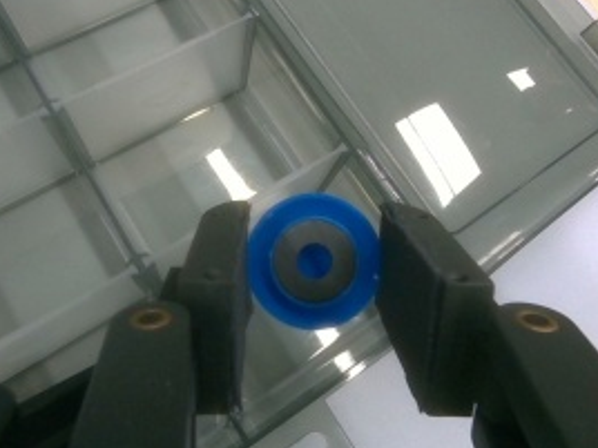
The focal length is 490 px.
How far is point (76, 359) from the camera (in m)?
0.143
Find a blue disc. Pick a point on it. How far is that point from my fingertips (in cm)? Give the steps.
Where the fingertips would meet: at (307, 244), depth ~ 11.2 cm
Blue disc: at (311, 313), depth ~ 8.9 cm
Ahead = object depth - fingertip depth = 8.9 - 11.2 = -2.3 cm
Right of the fingertips ~ -0.1 cm
Down from the fingertips ~ 1.1 cm
Straight-line distance = sqrt(ahead**2 + right**2 + down**2) = sqrt((-2.3)**2 + (-0.1)**2 + 1.1**2) = 2.6 cm
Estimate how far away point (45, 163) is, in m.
0.145
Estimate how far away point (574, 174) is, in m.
0.178
